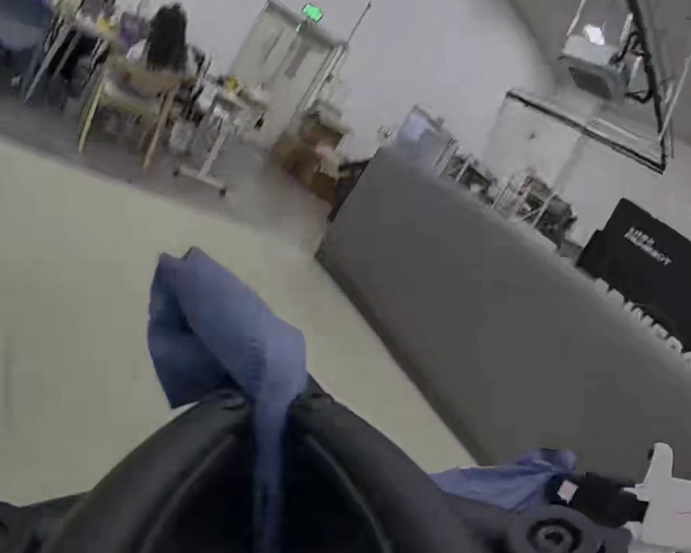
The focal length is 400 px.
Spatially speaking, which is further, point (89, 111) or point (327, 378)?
point (89, 111)

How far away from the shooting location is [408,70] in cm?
688.7

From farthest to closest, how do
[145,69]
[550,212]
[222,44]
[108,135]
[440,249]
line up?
[550,212], [222,44], [108,135], [145,69], [440,249]

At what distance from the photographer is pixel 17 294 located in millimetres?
512

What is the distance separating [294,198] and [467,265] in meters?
3.80

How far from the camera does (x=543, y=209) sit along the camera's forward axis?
7174mm

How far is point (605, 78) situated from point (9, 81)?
21.545 ft

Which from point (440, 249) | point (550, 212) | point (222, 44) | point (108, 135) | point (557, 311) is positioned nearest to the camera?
point (557, 311)

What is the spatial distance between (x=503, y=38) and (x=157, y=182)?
8.42 metres

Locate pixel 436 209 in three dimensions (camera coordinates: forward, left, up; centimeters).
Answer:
(121.4, -28.3, 19.8)

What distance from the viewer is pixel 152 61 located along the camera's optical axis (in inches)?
83.26

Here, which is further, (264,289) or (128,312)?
(264,289)

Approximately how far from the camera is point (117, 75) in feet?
7.32

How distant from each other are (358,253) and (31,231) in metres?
1.03

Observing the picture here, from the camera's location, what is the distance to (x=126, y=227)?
2.972 ft

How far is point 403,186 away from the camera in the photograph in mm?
1326

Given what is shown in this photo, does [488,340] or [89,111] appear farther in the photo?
[89,111]

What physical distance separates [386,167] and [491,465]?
39.86 inches

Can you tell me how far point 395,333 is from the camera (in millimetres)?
1238

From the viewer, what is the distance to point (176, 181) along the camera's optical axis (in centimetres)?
284.5

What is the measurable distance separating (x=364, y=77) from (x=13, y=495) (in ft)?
23.90

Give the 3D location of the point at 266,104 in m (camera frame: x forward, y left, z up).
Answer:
(3.048, 0.629, 1.417)

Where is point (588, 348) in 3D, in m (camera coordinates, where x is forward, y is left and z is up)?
(0.831, -0.561, -0.184)
